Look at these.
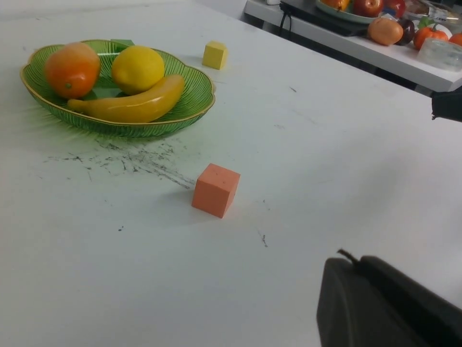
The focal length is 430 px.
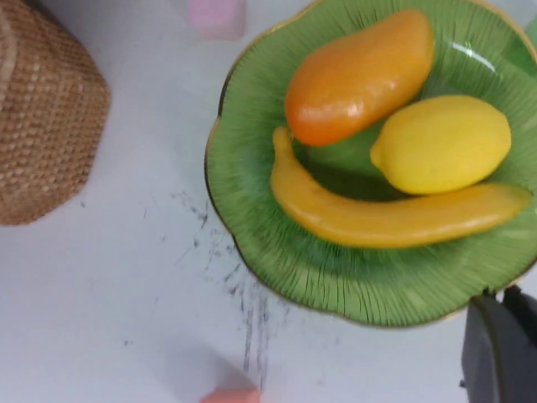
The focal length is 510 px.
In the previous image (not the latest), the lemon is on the left.
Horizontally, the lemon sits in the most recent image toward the right.
